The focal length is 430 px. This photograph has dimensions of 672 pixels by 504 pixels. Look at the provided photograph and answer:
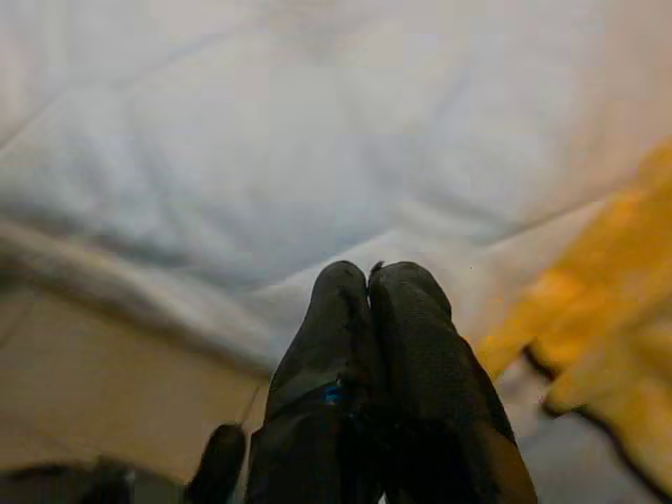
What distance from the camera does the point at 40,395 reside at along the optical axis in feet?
2.893

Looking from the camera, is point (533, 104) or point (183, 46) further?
point (183, 46)

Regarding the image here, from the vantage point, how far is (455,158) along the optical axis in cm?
17.2

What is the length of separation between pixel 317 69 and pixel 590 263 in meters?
0.143

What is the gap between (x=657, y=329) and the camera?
0.121 meters

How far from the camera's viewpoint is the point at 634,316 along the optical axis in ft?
0.408

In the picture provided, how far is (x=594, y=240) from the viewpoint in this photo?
0.473ft

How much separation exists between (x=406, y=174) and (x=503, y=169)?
0.038 metres

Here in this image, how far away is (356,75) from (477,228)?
0.089 metres

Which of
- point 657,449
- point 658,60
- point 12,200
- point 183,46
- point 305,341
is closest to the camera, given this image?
point 305,341

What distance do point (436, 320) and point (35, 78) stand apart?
291 mm

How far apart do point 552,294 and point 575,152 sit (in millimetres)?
54

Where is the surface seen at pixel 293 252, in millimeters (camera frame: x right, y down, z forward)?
(-19, 2, 195)

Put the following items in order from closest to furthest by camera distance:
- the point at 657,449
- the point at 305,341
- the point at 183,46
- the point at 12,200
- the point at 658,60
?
the point at 305,341, the point at 657,449, the point at 658,60, the point at 183,46, the point at 12,200

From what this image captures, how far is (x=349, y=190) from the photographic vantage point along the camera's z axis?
7.26 inches

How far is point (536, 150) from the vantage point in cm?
16.2

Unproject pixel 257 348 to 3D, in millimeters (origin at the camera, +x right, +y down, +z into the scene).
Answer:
(-45, 58, 246)

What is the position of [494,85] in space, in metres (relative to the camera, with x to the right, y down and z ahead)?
(0.066, -0.067, 0.173)

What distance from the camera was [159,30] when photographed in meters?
0.236

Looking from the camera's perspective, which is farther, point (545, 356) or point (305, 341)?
point (545, 356)

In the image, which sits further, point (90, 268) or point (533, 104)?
point (90, 268)

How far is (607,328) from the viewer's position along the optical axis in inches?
5.18

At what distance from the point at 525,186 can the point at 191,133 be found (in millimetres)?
156
